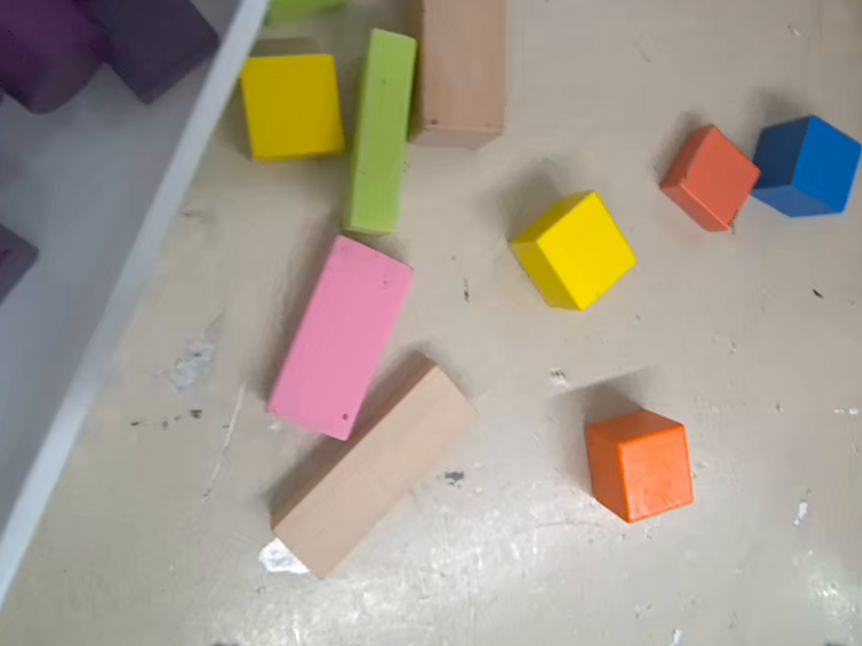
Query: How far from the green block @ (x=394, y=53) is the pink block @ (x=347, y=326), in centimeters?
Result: 8.4 cm
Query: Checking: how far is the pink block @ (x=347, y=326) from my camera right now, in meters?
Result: 0.230 m
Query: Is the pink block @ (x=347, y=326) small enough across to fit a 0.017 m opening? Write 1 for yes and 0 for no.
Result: 0
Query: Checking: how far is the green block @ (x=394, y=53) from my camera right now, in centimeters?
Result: 21.8 cm
